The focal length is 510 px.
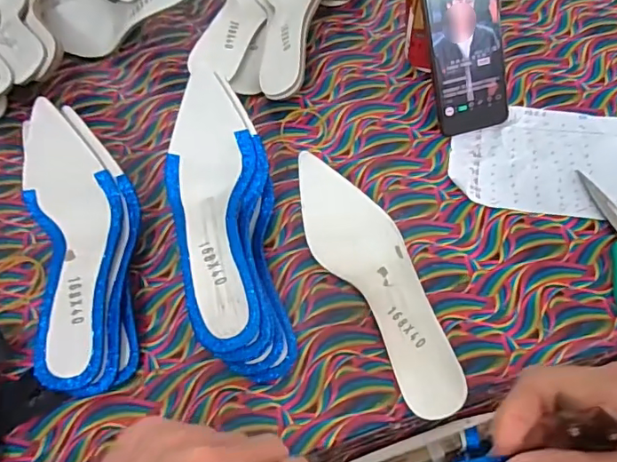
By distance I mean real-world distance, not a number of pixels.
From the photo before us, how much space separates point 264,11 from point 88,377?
0.454m

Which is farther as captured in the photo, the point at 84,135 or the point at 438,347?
the point at 84,135

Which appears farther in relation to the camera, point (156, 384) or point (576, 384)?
point (156, 384)

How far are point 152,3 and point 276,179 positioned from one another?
26.0cm

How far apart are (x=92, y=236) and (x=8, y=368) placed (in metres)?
0.134

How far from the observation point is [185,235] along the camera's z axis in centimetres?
46.1

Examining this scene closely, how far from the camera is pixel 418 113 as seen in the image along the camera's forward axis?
55.8cm

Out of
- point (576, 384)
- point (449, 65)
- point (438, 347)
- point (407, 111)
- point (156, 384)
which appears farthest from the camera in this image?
point (407, 111)

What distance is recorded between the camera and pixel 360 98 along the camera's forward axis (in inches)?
22.87

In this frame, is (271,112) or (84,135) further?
(271,112)

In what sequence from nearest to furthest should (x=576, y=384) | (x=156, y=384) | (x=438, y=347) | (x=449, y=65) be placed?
(x=576, y=384)
(x=438, y=347)
(x=156, y=384)
(x=449, y=65)

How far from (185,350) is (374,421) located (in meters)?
0.178

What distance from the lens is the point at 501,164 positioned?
50.7 centimetres

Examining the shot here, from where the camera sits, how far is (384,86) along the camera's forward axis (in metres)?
0.581

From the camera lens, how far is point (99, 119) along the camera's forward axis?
618 mm

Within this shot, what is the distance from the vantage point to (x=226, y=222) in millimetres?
463

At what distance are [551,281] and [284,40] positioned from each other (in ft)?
1.262

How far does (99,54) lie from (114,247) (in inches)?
11.95

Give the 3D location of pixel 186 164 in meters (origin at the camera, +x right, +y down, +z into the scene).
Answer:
(-0.108, -0.060, 0.489)

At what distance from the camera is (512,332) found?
41.8cm

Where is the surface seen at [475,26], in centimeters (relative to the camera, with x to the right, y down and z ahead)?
(16.6, -20.2, 49.0)

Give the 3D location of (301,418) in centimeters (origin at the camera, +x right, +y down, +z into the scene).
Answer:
(-0.4, 15.4, 41.5)

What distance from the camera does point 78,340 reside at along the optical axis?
0.455 meters
